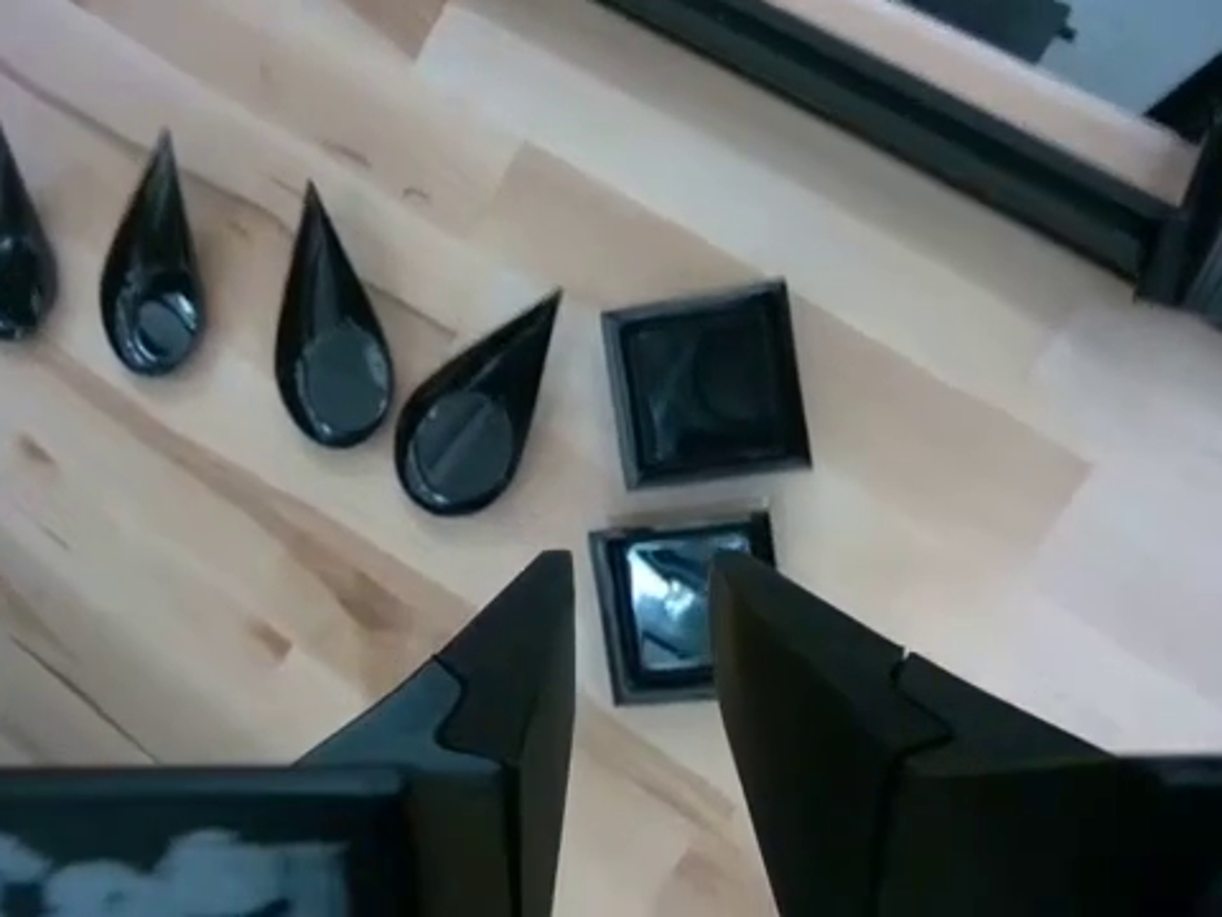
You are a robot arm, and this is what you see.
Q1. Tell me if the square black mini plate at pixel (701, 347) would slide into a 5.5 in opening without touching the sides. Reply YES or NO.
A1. YES

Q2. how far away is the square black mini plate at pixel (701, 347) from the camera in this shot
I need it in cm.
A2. roughly 27.8 cm

